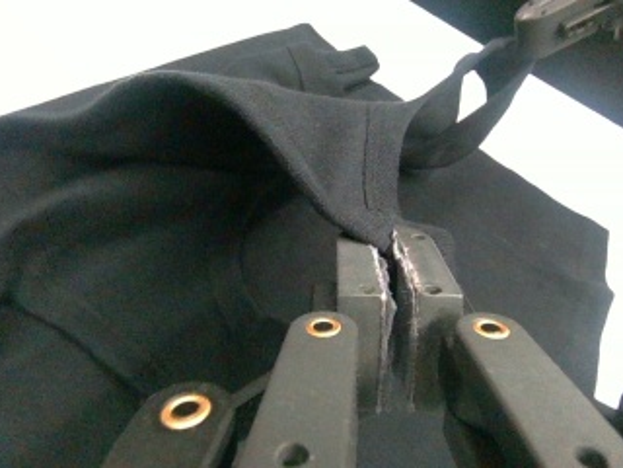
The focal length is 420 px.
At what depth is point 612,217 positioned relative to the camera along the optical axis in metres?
0.333

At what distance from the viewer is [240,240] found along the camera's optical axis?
0.214m

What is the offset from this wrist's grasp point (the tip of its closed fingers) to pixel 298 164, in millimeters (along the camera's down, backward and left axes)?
(-26, 1, 21)

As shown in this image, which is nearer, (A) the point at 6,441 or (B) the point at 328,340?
(B) the point at 328,340

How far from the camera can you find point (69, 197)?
17.5 centimetres

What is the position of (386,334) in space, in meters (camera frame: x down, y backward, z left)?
(0.020, -0.082, -0.015)

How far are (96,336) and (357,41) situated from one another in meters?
0.355

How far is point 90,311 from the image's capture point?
0.170m

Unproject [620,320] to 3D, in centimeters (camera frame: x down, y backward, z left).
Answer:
(5.6, -25.6, -19.9)

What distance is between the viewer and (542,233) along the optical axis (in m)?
0.284

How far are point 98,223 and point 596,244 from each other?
32.0 cm

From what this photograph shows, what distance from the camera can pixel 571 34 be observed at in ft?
0.683

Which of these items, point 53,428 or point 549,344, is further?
point 549,344

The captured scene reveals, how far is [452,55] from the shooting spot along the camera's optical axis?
0.449m

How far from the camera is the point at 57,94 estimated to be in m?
0.253

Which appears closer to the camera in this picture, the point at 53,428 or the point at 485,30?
the point at 53,428

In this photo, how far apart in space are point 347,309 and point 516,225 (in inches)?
9.61

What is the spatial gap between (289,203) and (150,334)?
98mm

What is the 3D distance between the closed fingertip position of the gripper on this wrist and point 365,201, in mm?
20

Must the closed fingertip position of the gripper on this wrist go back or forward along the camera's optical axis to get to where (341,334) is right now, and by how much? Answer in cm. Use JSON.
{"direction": "back", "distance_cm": 4.3}

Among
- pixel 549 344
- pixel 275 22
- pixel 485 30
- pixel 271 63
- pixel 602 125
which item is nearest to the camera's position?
pixel 549 344

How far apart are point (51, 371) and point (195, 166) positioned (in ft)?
0.317

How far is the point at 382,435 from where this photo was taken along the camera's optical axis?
174 mm

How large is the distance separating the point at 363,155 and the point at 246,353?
97 millimetres

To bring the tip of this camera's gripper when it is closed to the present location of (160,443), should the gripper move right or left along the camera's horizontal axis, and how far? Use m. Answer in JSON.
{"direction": "left", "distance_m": 0.036}

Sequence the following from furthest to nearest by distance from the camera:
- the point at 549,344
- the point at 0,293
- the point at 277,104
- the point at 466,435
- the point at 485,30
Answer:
the point at 485,30, the point at 549,344, the point at 0,293, the point at 277,104, the point at 466,435

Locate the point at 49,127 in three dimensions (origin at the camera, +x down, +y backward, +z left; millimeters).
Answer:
(-41, -170, 101)
